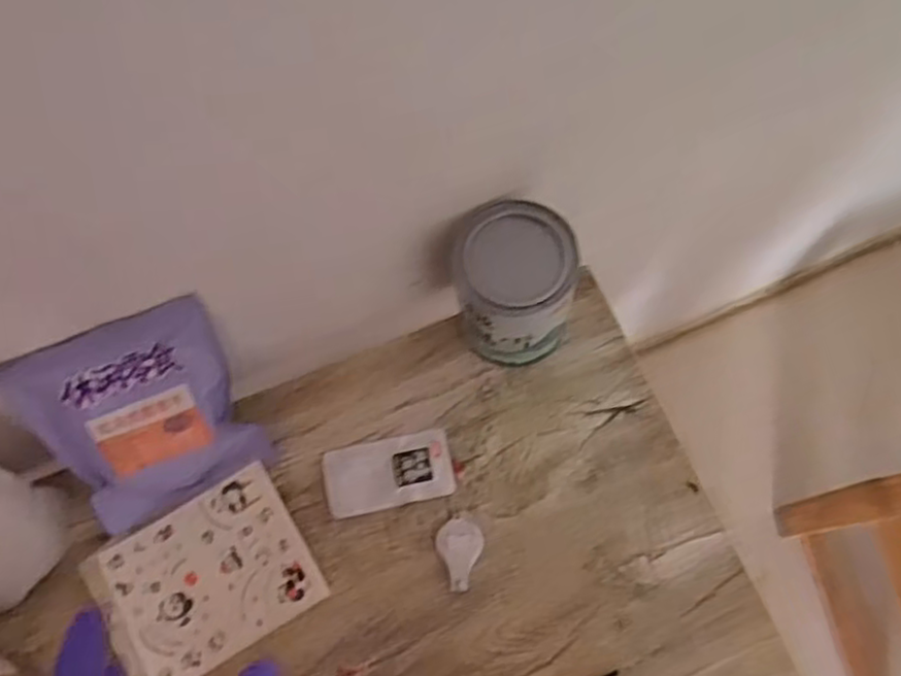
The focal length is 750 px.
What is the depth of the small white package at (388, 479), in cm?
63.8
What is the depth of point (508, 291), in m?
0.575
